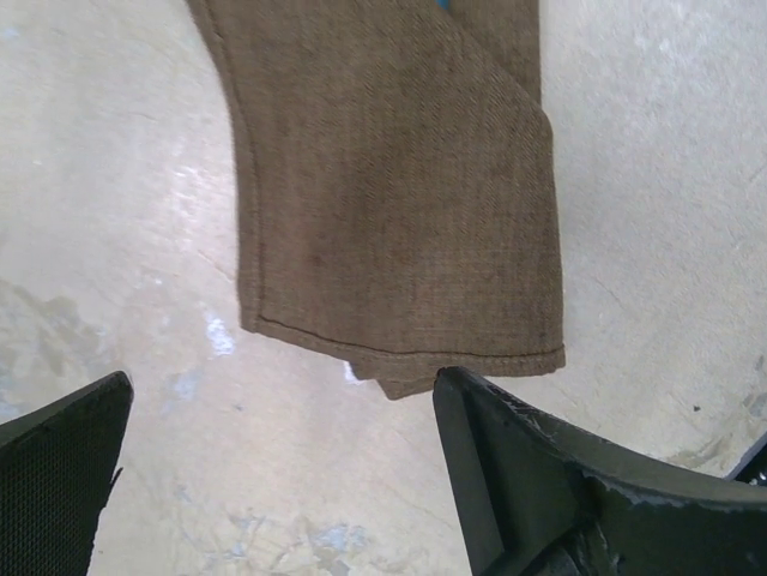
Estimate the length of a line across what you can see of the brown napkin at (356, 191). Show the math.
True size ≈ 12.6 cm
Opposite edges: (238, 204), (552, 171)
Apparent size = √((552 - 238)² + (204 - 171)²) = 316 px
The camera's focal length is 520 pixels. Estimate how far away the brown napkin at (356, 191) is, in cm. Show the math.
Distance from the camera = focal length × true size / apparent size = 520 × 12.6 / 316 = 20.7 cm
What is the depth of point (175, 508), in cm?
30.0
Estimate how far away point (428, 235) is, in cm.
19.8
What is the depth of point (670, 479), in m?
0.071
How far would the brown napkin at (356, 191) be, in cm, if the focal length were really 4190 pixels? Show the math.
Distance from the camera = focal length × true size / apparent size = 4190 × 12.6 / 316 = 167.1 cm
